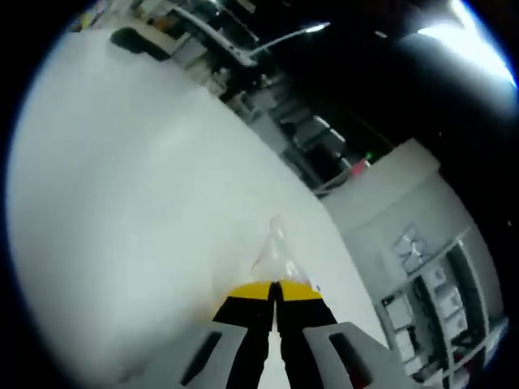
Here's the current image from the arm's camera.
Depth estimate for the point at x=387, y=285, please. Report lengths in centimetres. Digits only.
81.8

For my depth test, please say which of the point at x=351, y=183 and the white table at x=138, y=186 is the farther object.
point at x=351, y=183

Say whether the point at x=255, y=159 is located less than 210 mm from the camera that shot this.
no

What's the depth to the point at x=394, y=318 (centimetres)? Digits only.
125.1

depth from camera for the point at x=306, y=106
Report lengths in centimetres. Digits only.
363.5

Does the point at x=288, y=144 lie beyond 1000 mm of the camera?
yes

